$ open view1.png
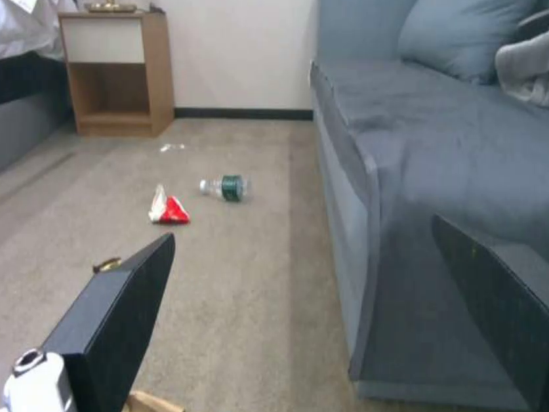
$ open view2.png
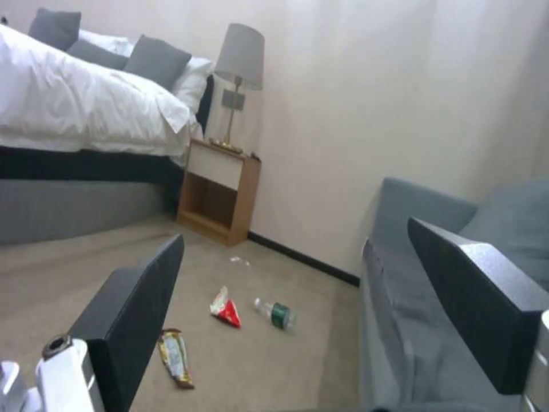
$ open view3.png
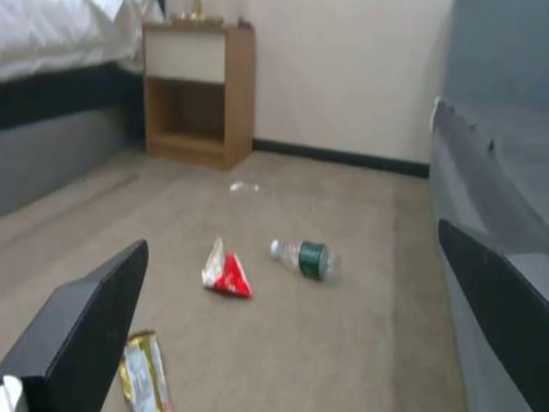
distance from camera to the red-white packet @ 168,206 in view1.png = 99 cm
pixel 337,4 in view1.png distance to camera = 155 cm
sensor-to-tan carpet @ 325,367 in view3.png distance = 66 cm
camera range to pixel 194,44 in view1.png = 180 cm
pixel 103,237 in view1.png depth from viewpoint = 92 cm
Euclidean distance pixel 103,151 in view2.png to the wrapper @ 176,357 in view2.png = 88 cm
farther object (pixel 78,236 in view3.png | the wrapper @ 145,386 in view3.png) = pixel 78,236 in view3.png
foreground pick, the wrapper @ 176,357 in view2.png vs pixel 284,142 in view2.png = the wrapper @ 176,357 in view2.png
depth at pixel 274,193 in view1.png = 115 cm
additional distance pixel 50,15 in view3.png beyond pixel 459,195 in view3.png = 39 cm
